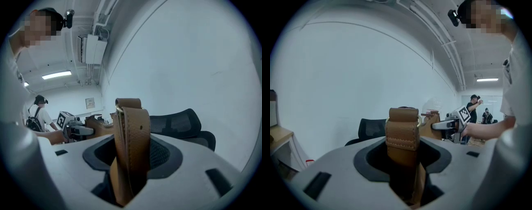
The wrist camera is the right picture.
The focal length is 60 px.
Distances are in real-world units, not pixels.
(1) Measure how far pixel (439, 57) and pixel (361, 53) are from each other. Reply in plain English.
Solution: Around 88 inches.
(2) Which is nearer in depth, pixel (422, 94) or pixel (440, 53)? Reply in plain English.
Solution: Pixel (422, 94) is nearer.
(3) What's the camera's distance to pixel (362, 127)? Reply in plain English.
Solution: I'd say 12 inches.
(4) Would you say pixel (439, 57) is behind pixel (422, 83), depth-wise, from the camera's view? True or false?
Solution: True.
